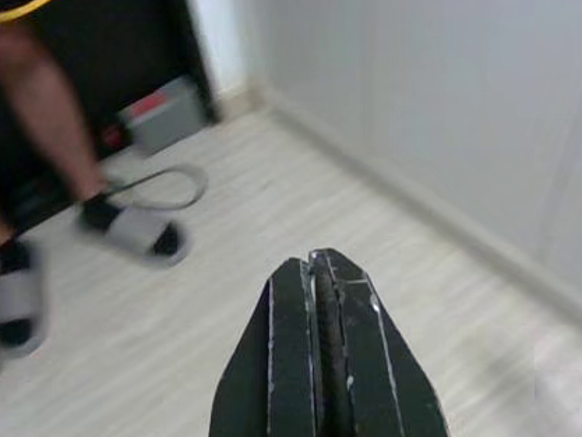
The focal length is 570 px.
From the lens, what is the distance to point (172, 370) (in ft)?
3.236

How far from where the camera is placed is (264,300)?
0.301ft

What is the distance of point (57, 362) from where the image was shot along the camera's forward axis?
3.335 ft

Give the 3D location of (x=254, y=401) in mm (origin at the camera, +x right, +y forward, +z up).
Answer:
(-5, 74, -24)

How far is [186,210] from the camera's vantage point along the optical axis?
4.115 feet

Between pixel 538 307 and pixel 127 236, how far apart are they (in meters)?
0.779

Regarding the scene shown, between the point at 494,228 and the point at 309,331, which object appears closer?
the point at 309,331

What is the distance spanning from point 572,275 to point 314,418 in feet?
3.065

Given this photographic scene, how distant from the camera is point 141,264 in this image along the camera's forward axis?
1.164 metres

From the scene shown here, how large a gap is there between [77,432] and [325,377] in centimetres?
96.7

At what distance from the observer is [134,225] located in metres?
1.161

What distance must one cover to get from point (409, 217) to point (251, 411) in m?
1.110

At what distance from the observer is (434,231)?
3.681 ft

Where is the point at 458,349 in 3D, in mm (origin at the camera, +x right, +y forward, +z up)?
(276, 954, -217)

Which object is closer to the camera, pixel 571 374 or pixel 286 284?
pixel 286 284

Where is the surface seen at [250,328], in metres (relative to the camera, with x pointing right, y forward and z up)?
(-0.006, 0.089, -0.017)

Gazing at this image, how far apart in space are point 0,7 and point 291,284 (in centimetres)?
89.3

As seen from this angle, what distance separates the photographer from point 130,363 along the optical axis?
3.281 ft

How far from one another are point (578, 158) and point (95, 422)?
0.830 metres

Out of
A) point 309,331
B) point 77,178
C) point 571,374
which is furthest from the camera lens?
point 77,178

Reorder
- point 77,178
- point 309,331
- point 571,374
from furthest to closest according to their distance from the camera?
1. point 77,178
2. point 571,374
3. point 309,331

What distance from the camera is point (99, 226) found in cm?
117.2

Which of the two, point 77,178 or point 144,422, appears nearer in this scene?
point 144,422
